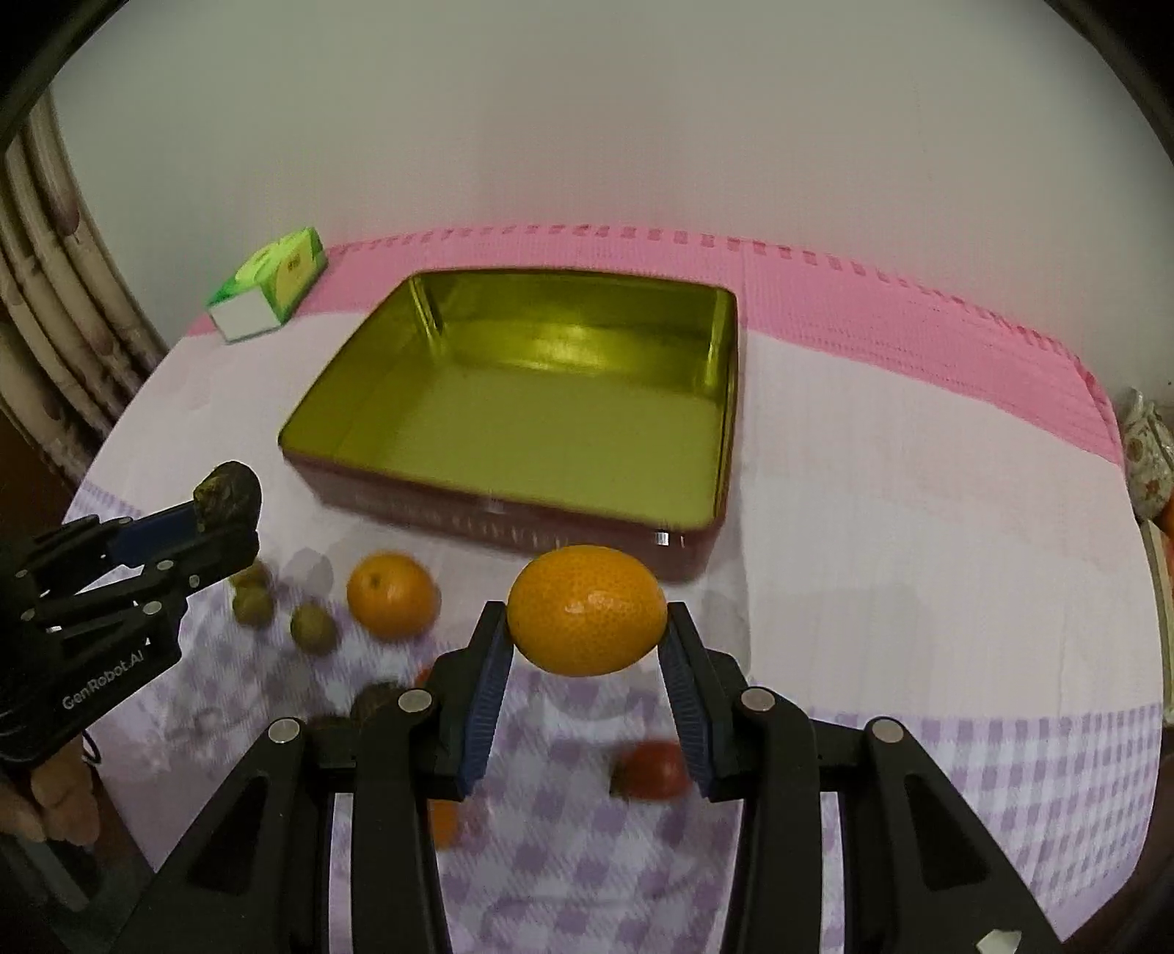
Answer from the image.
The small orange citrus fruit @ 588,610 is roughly 4.0 cm across.
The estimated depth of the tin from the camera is 18.4 cm.
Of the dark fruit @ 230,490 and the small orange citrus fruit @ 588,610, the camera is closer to the small orange citrus fruit.
